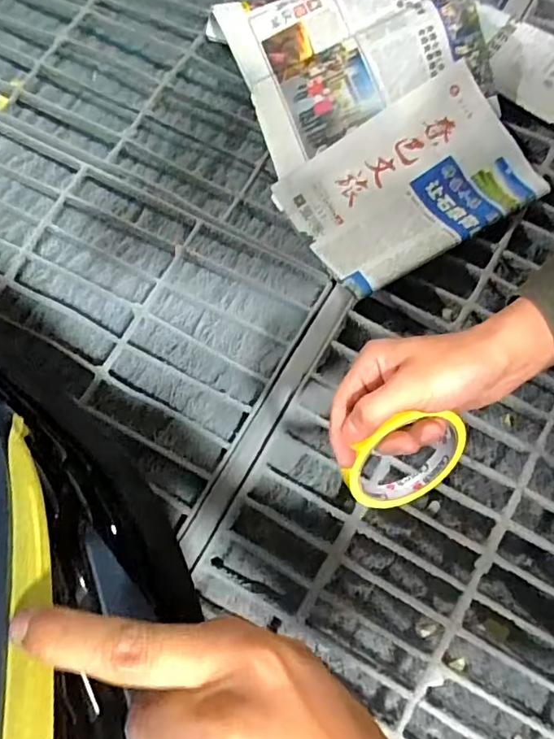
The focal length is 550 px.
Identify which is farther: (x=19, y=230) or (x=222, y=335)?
(x=19, y=230)

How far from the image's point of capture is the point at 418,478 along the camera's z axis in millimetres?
410

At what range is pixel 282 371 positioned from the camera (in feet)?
2.05

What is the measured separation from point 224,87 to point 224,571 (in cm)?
69.0

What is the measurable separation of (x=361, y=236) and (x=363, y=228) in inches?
0.53

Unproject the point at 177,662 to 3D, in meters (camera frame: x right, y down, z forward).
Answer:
(-0.032, 0.095, 0.176)

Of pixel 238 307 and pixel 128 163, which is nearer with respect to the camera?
pixel 238 307

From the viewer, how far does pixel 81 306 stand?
2.572ft

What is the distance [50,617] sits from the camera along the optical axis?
0.18m

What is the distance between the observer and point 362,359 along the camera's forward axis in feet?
1.20

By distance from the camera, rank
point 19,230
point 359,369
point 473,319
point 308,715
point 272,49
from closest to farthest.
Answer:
point 308,715 < point 359,369 < point 473,319 < point 272,49 < point 19,230

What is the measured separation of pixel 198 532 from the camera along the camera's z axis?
0.59m

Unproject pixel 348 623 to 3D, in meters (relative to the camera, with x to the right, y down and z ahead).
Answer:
(0.081, 0.287, 0.605)

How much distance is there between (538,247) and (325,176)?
26.7 centimetres

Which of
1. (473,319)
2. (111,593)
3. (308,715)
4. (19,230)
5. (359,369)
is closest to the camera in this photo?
(308,715)

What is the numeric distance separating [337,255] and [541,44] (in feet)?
1.26

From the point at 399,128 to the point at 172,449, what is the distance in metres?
0.47

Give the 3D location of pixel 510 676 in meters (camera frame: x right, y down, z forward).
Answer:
(0.245, 0.323, 0.556)

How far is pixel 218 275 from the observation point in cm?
72.2

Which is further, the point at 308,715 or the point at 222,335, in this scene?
the point at 222,335

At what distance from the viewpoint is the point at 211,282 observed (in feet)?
2.40

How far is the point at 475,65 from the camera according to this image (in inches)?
25.57
